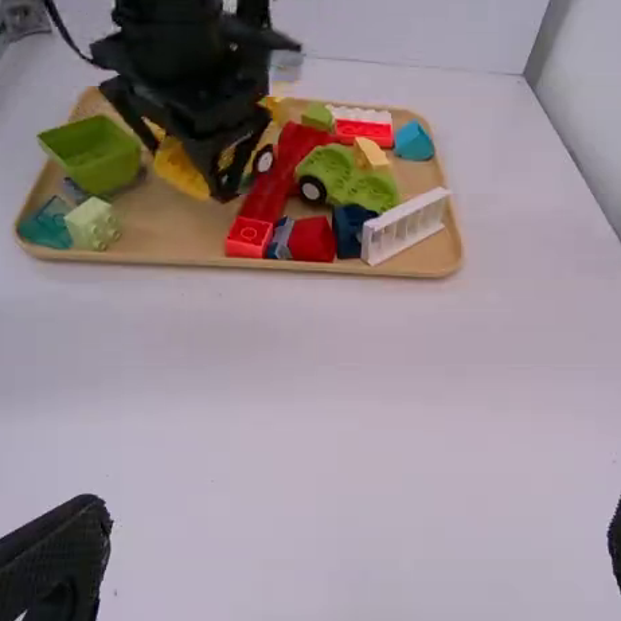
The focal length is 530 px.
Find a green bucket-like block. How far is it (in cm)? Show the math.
Location: (94, 151)
Endpoints: (68, 124), (127, 183)
Size in the image = sqrt((127 - 68)**2 + (183 - 124)**2) = 83 px
Actual size ~ 7.2 cm
Depth = focal length * actual size / size in the image = 530 * 7.2 / 83 = 46.0 cm
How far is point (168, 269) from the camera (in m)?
0.433
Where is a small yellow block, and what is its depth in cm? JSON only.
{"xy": [368, 153], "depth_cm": 51.3}
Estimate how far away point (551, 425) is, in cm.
38.9
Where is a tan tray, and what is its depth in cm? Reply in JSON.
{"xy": [168, 227], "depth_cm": 45.9}
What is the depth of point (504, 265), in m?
0.492
